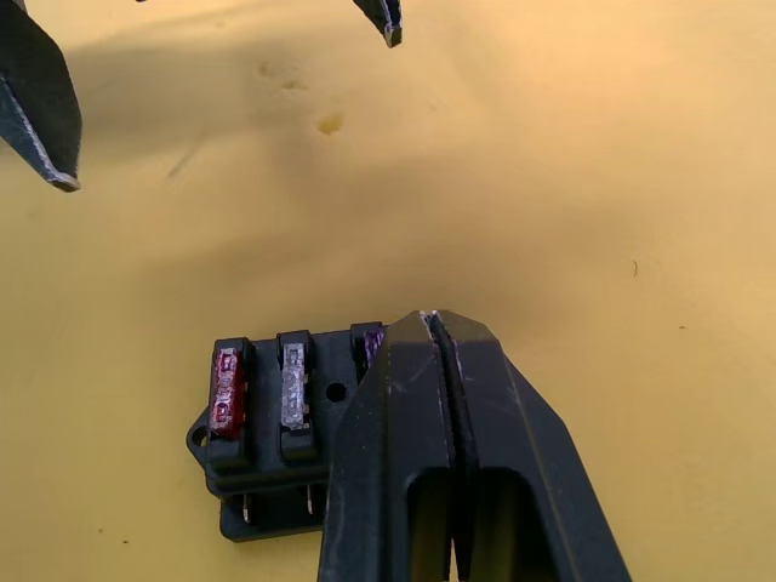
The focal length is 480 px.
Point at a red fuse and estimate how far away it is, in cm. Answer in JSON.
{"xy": [227, 412], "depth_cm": 10.5}
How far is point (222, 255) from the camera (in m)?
0.160
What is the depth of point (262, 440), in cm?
10.8
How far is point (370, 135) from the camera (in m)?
0.187
